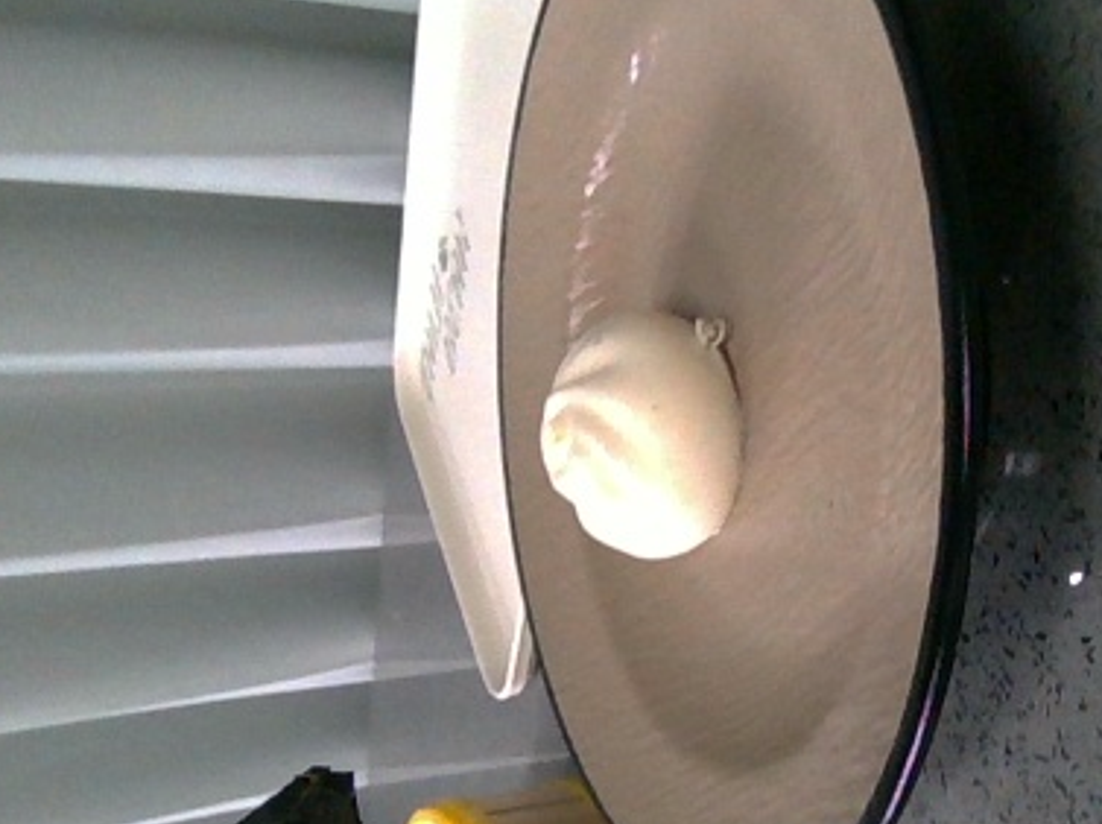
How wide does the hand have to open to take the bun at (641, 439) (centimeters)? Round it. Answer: around 5 cm
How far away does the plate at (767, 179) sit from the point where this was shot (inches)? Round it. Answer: around 10 in
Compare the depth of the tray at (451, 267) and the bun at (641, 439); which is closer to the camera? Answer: the bun
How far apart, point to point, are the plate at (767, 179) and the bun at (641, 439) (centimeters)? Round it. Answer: around 6 cm
